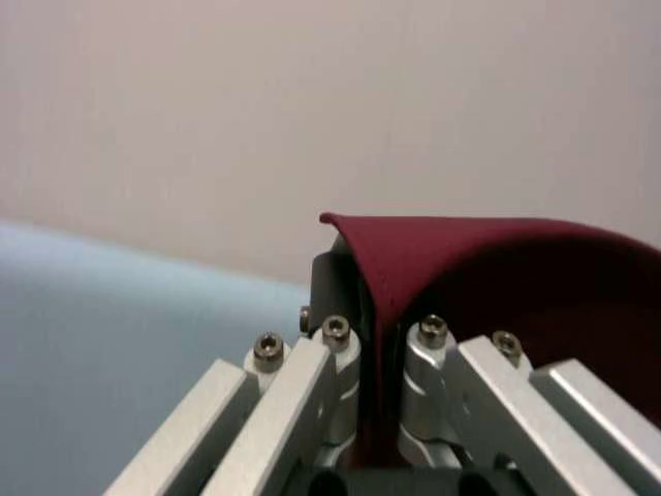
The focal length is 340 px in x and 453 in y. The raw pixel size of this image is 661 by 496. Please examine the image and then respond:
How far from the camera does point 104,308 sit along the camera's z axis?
0.47m

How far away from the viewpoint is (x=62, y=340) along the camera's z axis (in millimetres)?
461

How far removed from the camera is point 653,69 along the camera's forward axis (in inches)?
25.59

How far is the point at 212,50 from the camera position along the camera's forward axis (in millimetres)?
566

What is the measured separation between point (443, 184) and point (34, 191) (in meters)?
0.73

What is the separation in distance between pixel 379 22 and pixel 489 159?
0.934 ft

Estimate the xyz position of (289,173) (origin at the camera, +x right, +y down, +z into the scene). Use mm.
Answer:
(-67, -106, 605)

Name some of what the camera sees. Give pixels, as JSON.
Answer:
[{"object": "red cloth", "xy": [497, 279]}]

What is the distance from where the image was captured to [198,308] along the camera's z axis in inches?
19.59

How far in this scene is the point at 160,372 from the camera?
1.570 ft

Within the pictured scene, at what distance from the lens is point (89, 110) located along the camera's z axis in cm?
55.5

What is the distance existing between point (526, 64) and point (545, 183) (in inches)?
6.98

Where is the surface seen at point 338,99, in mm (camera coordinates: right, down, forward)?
(21, -204, 598)

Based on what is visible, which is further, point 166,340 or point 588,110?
point 588,110

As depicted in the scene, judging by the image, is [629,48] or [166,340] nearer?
[166,340]

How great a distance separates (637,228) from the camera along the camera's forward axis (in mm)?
683

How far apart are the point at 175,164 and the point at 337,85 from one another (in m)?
0.30
